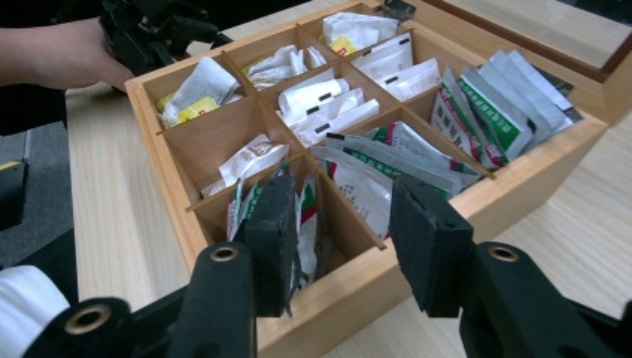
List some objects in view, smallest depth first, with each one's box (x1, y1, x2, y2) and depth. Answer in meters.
wooden compartment box: [127, 0, 608, 357]; 0.136 m
green white packet: [297, 172, 317, 289]; 0.169 m
green white packet: [325, 134, 464, 198]; 0.172 m
green white packet: [458, 67, 532, 161]; 0.177 m
green white packet: [309, 146, 392, 239]; 0.178 m
green white packet: [431, 66, 483, 161]; 0.194 m
green white packet: [365, 121, 481, 188]; 0.198 m
white paper packet: [201, 134, 289, 198]; 0.209 m
white paper packet: [377, 58, 441, 101]; 0.241 m
white paper packet: [279, 69, 349, 116]; 0.241 m
white paper packet: [353, 33, 414, 81]; 0.256 m
white paper packet: [307, 46, 326, 69]; 0.260 m
white paper packet: [247, 45, 297, 76]; 0.279 m

